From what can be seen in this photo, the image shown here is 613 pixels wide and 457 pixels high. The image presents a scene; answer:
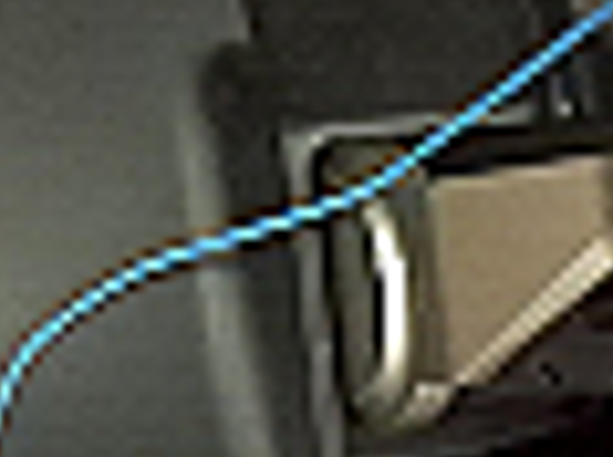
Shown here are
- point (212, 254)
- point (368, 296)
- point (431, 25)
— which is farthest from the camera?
point (431, 25)

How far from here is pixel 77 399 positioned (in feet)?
1.295

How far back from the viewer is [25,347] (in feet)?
1.229

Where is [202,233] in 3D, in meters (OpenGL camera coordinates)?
(-0.047, -0.002, -0.417)

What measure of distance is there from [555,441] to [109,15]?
0.307 m

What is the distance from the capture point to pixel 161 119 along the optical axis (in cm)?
42.2

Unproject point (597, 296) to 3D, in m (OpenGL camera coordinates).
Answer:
(0.093, -0.022, -0.312)

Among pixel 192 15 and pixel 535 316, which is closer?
pixel 535 316

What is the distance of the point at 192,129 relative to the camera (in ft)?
1.387

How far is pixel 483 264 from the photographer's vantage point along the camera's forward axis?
325mm

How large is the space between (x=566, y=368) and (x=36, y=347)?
0.661ft

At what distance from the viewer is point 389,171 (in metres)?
0.353

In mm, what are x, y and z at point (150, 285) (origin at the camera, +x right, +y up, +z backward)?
(-68, -25, -408)

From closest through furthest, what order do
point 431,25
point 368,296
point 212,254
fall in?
point 368,296 → point 212,254 → point 431,25

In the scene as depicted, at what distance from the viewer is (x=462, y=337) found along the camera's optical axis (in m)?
0.336

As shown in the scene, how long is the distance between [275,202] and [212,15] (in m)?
0.100

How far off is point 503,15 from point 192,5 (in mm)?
194

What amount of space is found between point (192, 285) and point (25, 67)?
0.395 ft

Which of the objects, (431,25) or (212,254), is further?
(431,25)

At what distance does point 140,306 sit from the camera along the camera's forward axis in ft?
1.332

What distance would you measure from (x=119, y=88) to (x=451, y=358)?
190 millimetres

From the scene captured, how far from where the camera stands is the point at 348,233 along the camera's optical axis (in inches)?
14.57

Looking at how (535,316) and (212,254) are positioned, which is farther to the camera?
(212,254)
